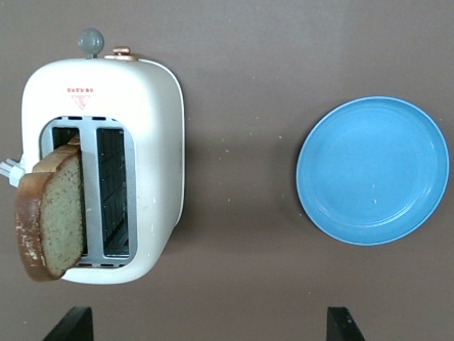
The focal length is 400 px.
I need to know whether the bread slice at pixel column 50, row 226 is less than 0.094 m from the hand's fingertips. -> nope
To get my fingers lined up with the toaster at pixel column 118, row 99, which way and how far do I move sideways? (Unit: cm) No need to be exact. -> left 10 cm
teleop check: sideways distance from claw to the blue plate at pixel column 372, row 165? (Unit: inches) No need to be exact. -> right 8 in
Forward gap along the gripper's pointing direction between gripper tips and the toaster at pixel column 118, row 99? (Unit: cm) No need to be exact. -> 20 cm
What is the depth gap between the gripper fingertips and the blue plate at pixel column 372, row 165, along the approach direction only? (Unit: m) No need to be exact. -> 0.37 m
